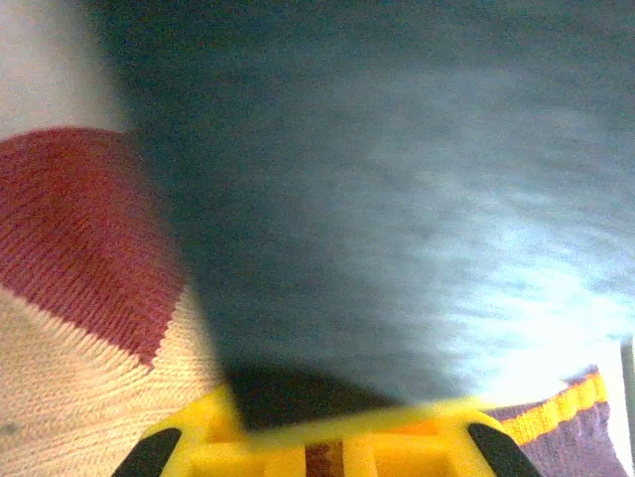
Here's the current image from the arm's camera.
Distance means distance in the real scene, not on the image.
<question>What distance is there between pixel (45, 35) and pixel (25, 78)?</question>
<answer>0.5 inches</answer>
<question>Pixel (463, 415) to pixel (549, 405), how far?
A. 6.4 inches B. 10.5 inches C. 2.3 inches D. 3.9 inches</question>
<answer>D. 3.9 inches</answer>
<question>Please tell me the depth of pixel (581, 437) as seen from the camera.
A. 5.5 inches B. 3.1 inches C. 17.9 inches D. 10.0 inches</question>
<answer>A. 5.5 inches</answer>
